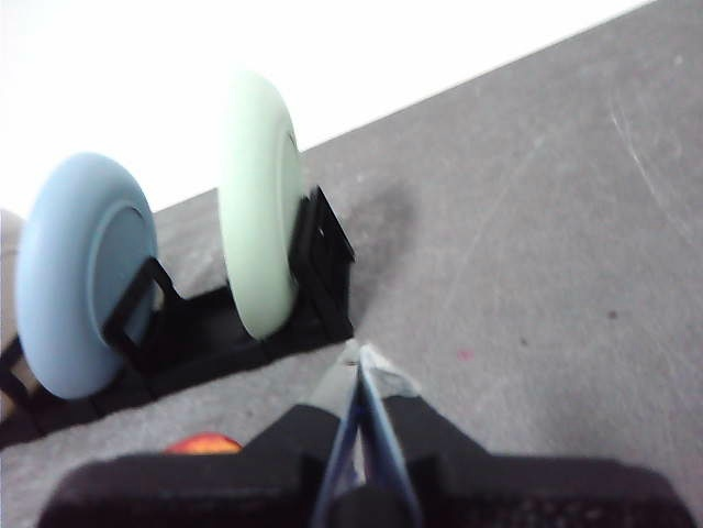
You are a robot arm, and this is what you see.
Out of point (470, 322) and point (600, 89), which one is the farther away?

Point (600, 89) is more distant.

Range to point (379, 26)?

Somewhere near 703 mm.

How much further from the lens than point (571, 198) is point (522, 162)?

By about 80 mm.

Please give distance of point (225, 55) from point (470, 322).

586 mm

